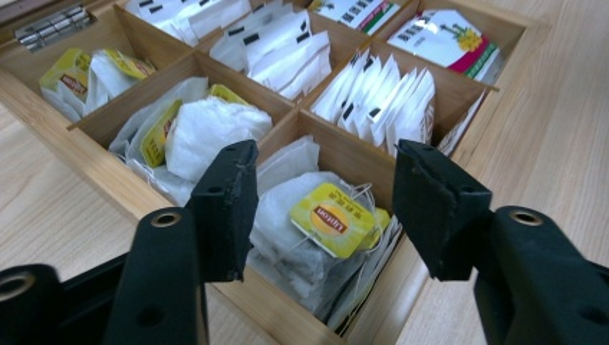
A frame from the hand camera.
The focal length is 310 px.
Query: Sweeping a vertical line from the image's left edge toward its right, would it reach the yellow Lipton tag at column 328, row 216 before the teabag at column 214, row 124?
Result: No.
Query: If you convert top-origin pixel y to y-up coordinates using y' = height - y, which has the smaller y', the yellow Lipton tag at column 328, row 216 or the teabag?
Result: The yellow Lipton tag.
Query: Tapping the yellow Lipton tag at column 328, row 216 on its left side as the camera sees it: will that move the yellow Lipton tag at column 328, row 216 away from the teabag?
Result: Yes.
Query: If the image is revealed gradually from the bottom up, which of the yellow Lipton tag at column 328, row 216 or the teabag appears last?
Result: The teabag.
